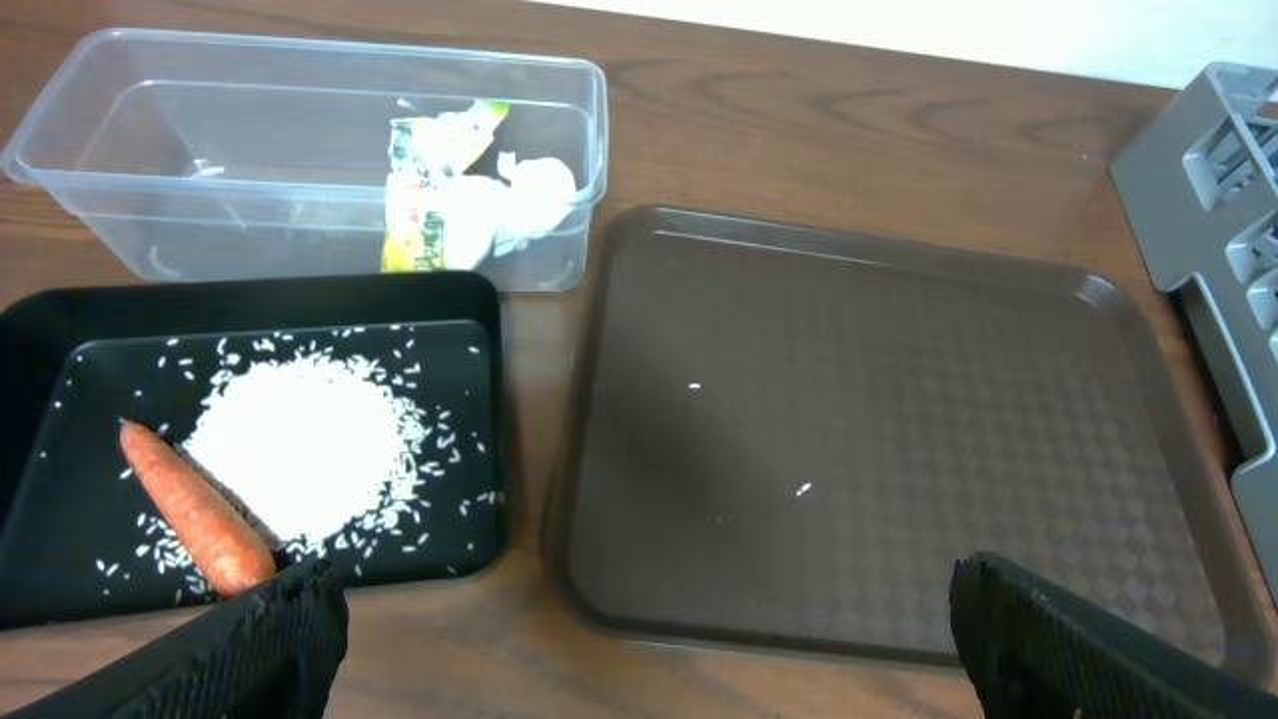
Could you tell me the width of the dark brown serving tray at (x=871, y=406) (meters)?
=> 0.408 m
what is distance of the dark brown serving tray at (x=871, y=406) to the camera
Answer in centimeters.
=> 42.5 cm
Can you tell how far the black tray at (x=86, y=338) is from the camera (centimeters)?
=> 38.6 cm
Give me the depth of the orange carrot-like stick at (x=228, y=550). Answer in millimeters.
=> 312 mm
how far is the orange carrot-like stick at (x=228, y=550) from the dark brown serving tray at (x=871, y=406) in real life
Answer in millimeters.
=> 373 mm
